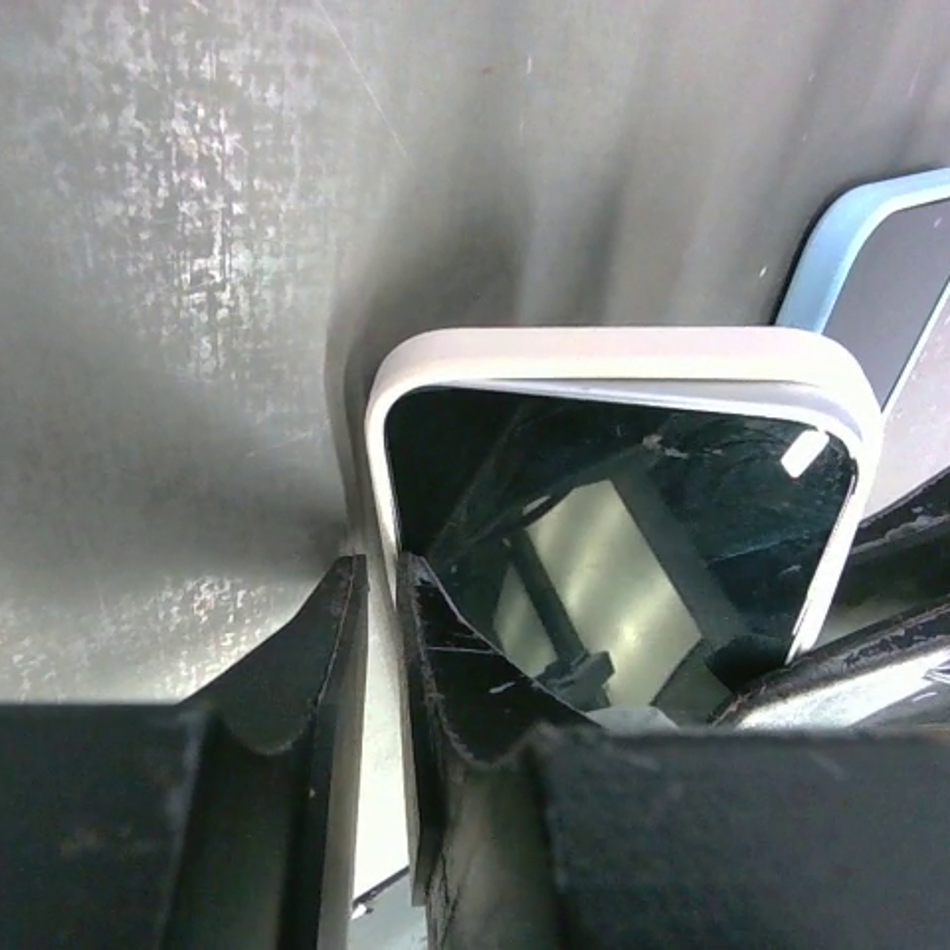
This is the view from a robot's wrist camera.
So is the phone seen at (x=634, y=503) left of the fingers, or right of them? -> Right
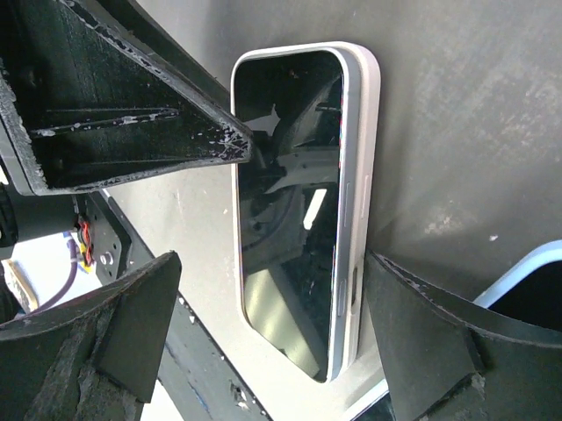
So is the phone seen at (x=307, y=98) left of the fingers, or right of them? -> Right
